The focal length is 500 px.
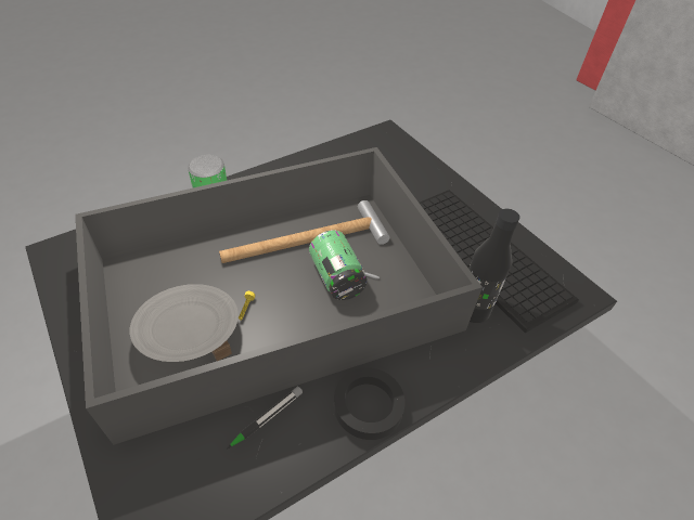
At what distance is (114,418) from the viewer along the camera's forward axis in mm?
679

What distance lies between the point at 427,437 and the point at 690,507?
71.9 cm

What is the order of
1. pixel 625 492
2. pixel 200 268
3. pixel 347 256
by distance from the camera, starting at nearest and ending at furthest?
pixel 347 256 < pixel 200 268 < pixel 625 492

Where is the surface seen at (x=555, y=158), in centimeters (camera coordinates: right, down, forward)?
(101.3, -49.5, 252.4)

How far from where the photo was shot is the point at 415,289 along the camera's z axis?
0.949 meters

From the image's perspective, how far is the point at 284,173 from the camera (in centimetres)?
99.1

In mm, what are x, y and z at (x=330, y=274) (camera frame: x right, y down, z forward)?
(-30, 26, 885)

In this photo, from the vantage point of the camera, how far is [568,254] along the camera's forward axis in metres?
2.089

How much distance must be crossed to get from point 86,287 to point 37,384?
107.8 cm

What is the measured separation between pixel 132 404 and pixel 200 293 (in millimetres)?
260

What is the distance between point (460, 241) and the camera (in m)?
1.021

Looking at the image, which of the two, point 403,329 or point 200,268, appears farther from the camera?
point 200,268

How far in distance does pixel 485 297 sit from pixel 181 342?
0.508 metres

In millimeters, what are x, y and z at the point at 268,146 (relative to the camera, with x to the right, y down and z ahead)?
(-398, -572, 2512)

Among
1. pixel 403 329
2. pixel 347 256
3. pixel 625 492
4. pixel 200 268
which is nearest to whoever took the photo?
pixel 403 329

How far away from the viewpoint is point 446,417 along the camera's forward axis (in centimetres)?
158.7

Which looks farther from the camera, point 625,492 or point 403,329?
point 625,492

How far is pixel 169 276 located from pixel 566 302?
73.5cm

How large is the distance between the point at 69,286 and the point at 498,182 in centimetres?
195.1

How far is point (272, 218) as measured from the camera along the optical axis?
3.489ft

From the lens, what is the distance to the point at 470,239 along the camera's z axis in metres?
1.024

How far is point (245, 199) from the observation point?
0.999m
